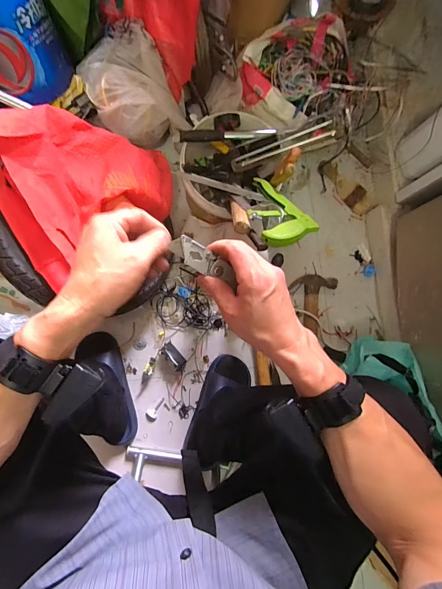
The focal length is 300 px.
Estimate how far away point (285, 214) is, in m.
0.569
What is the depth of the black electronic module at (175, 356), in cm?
75.7
